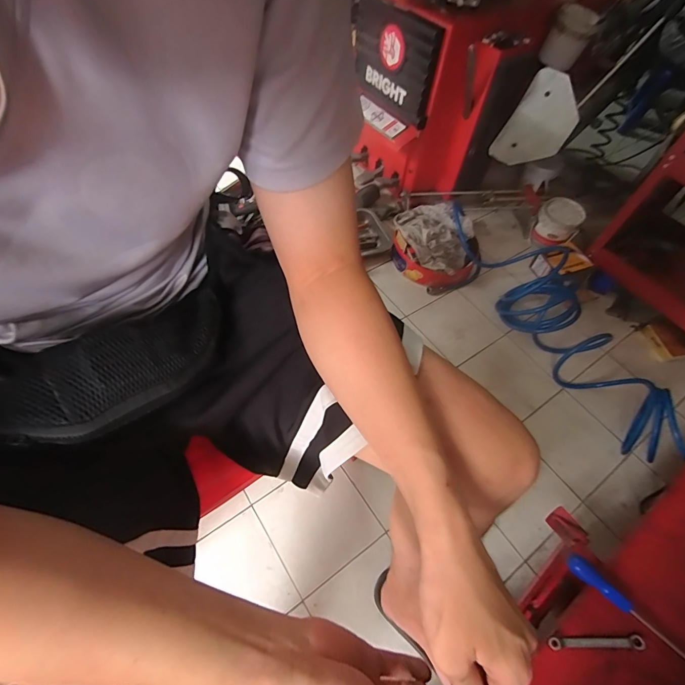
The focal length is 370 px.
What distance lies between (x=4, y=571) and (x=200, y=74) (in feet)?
0.982

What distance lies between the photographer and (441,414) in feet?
1.099

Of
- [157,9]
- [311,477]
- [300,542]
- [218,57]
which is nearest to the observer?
[157,9]

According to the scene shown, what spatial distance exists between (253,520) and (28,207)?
27.43 inches

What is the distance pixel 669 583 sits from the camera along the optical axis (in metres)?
0.567

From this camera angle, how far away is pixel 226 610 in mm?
255

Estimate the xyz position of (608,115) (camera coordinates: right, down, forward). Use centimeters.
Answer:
(85.2, -72.7, 120.7)

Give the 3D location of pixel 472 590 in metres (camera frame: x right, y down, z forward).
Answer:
(0.085, 0.162, 0.243)

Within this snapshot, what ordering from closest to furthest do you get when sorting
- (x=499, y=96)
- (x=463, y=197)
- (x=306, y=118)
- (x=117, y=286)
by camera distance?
(x=306, y=118)
(x=117, y=286)
(x=499, y=96)
(x=463, y=197)

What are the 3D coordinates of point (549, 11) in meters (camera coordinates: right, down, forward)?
(0.545, -0.872, 0.995)

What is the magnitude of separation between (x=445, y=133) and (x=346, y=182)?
3.355ft

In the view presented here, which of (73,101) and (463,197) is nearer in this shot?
(73,101)

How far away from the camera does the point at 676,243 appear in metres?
1.172

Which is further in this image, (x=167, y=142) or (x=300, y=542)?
(x=300, y=542)

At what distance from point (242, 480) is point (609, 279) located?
115.6 cm

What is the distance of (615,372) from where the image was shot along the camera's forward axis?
989 mm

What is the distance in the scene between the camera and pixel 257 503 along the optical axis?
0.766 m

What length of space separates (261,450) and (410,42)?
3.435 feet

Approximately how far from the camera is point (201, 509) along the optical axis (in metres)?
0.415

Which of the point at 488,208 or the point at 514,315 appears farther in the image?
the point at 488,208

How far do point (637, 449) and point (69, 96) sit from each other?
1.111 meters

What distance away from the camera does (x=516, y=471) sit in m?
0.320

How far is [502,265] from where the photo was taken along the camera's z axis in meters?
1.152
